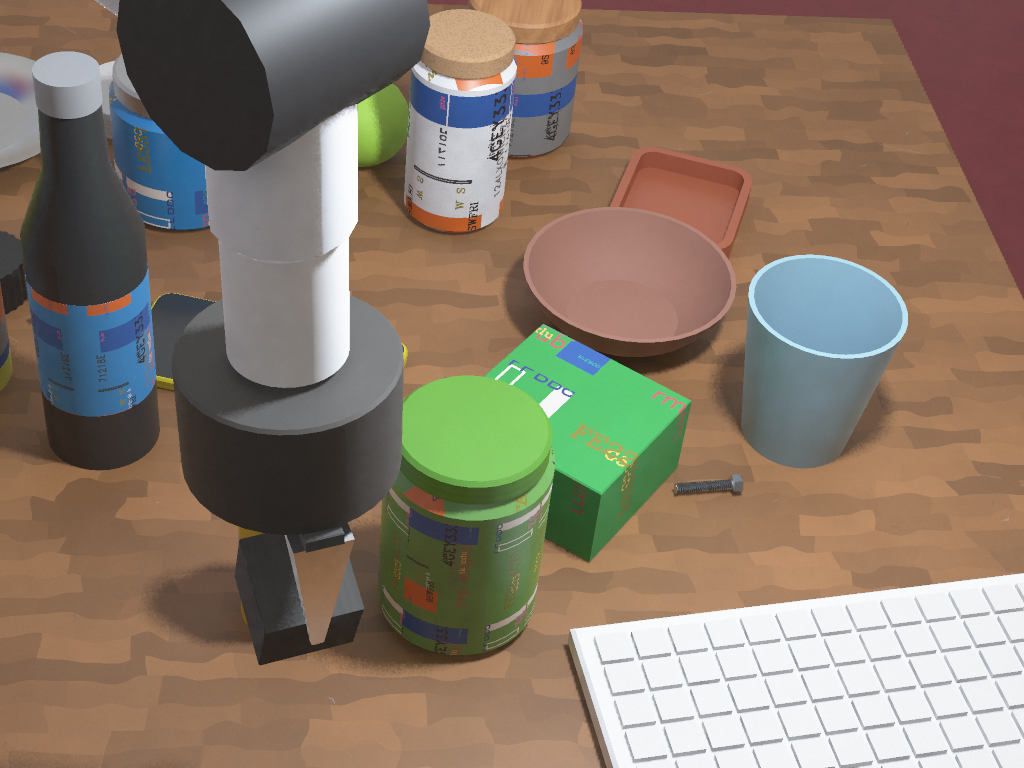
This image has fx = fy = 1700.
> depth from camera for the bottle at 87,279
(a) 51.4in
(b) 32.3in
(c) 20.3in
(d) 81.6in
b
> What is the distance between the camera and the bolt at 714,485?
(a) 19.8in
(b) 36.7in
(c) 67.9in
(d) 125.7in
b
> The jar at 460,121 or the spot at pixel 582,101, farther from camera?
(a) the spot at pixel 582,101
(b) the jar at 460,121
a
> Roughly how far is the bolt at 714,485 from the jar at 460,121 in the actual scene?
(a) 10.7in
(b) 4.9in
a
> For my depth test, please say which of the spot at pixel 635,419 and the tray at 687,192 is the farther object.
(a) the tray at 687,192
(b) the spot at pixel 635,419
a
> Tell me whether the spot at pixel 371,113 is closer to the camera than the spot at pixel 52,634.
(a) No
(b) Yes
a
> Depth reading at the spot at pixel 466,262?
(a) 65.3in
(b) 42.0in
b
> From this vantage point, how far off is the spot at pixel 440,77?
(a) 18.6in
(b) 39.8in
b
